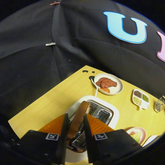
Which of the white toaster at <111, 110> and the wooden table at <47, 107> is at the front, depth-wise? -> The white toaster
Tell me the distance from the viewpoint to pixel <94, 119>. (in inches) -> 4.5 inches
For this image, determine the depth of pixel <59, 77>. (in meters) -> 0.866 meters
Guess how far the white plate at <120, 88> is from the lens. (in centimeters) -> 46.4 centimeters
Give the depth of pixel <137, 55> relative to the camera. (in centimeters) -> 41.1 centimeters
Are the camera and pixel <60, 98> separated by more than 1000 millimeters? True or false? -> False
